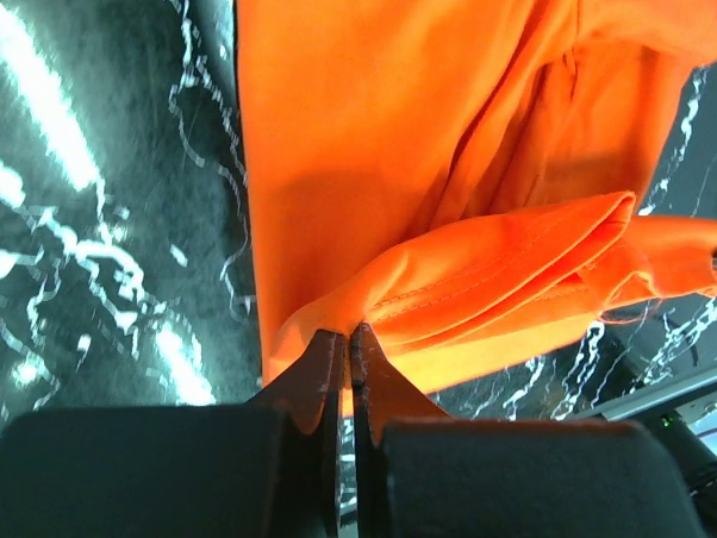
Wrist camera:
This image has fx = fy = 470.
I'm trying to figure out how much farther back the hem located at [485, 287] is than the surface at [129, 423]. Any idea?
Approx. 13.0 centimetres.
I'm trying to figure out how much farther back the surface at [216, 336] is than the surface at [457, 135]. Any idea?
Approx. 4.2 centimetres.
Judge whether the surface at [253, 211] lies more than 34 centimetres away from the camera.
No.
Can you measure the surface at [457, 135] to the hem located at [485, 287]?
Approx. 6.1 centimetres.
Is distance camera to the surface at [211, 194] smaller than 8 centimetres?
No.
